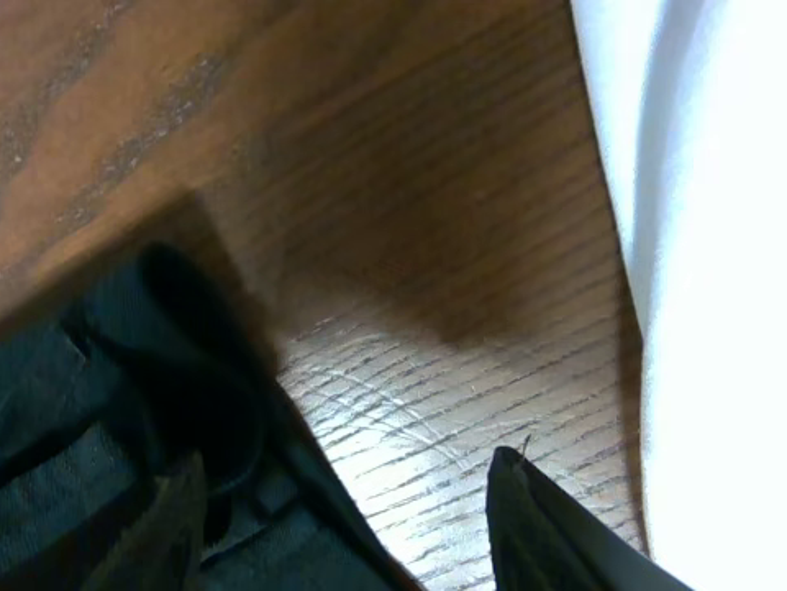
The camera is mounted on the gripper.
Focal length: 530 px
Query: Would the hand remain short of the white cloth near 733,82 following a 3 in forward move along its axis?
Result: no
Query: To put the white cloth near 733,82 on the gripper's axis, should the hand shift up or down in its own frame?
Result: It's up in the gripper's frame.
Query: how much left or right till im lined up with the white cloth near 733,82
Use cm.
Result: Looks like 7 cm right.
